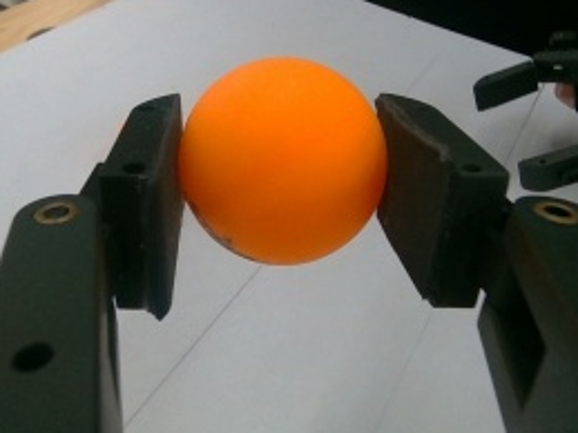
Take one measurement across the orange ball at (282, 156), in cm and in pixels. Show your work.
Physical size ≈ 4.5 cm
Opposite edges: (282, 59), (282, 264)
Apparent size = 264 - 59 = 205 px
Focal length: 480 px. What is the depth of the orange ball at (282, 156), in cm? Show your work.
Depth = focal length · physical size / apparent size = 480 · 4.5 / 205 = 10.5 cm
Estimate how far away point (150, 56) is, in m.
0.423
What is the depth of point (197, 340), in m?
0.243
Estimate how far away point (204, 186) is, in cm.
10.2
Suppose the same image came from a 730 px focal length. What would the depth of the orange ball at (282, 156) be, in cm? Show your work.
Depth = focal length · physical size / apparent size = 730 · 4.5 / 205 = 16.0 cm
